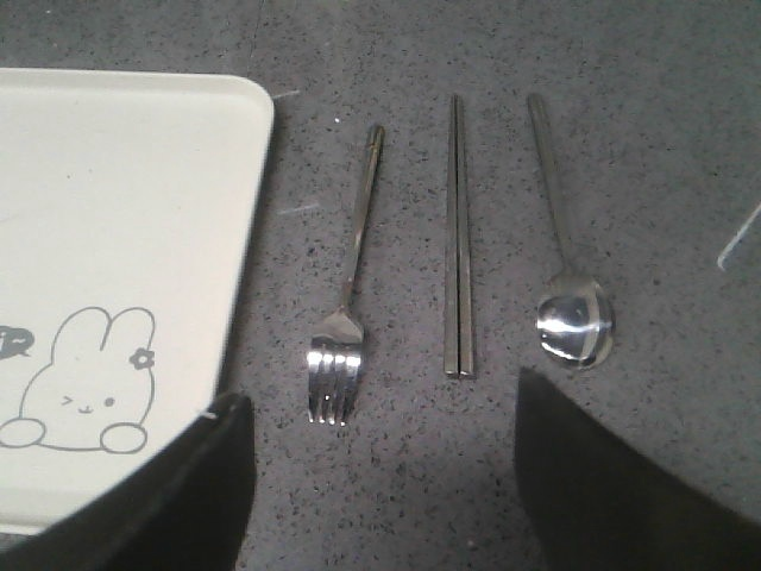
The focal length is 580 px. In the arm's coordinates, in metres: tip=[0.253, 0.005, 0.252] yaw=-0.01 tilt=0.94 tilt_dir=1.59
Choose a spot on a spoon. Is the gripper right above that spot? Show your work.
Spoon: at (574, 314)
Spot straight below the gripper: (407, 549)
Error right in the picture: about 0.086 m
Error up in the picture: about 0.104 m
Picture right, in the arm's axes = (cos(yaw), sin(yaw)) = (cos(-0.01), sin(-0.01)) = (1.000, -0.010)
Picture up, in the arm's axes = (-sin(yaw), cos(yaw)) = (0.010, 1.000)
Move = error right * picture right + error up * picture up = 0.086 * (1.000, -0.010) + 0.104 * (0.010, 1.000) = (0.087, 0.103) m
Goal = tip + move = (0.253, 0.005) + (0.087, 0.103) = (0.340, 0.108) m
Distance to move = sqrt(0.087^2 + 0.103^2) = 0.135 m
Lined up (within 0.02 m)? 0.135 >= 0.02, so no
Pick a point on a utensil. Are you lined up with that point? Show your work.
Utensil: at (458, 306)
Spot straight below the gripper: (407, 549)
Error right in the picture: about 0.029 m
Error up in the picture: about 0.109 m
Picture right, in the arm's axes = (cos(yaw), sin(yaw)) = (cos(-0.01), sin(-0.01)) = (1.000, -0.010)
Picture up, in the arm's axes = (-sin(yaw), cos(yaw)) = (0.010, 1.000)
Move = error right * picture right + error up * picture up = 0.029 * (1.000, -0.010) + 0.109 * (0.010, 1.000) = (0.030, 0.109) m
Goal = tip + move = (0.253, 0.005) + (0.030, 0.109) = (0.283, 0.114) m
Distance to move = sqrt(0.030^2 + 0.109^2) = 0.113 m
Lined up (within 0.02 m)? 0.113 >= 0.02, so no
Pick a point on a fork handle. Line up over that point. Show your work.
Fork handle: at (376, 133)
Spot straight below the gripper: (407, 549)
Error right in the picture: about -0.010 m
Error up in the picture: about 0.230 m
Picture right, in the arm's axes = (cos(yaw), sin(yaw)) = (cos(-0.01), sin(-0.01)) = (1.000, -0.010)
Picture up, in the arm's axes = (-sin(yaw), cos(yaw)) = (0.010, 1.000)
Move = error right * picture right + error up * picture up = -0.010 * (1.000, -0.010) + 0.230 * (0.010, 1.000) = (-0.008, 0.230) m
Goal = tip + move = (0.253, 0.005) + (-0.008, 0.230) = (0.245, 0.235) m
Distance to move = sqrt((-0.008)^2 + 0.230^2) = 0.230 m
Lined up before the move (within 0.02 m)? 0.230 >= 0.02, so no
